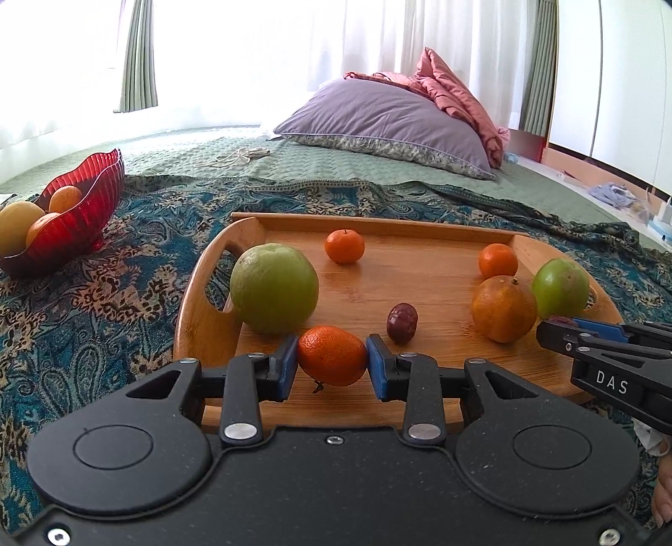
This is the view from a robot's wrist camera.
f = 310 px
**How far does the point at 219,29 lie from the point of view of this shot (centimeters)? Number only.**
118.7

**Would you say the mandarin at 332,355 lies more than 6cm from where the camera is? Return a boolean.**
true

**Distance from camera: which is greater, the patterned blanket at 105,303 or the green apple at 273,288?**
patterned blanket

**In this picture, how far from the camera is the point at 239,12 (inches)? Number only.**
45.4

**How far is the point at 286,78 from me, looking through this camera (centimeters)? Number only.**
138.5

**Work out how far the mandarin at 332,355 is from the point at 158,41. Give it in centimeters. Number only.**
182.3

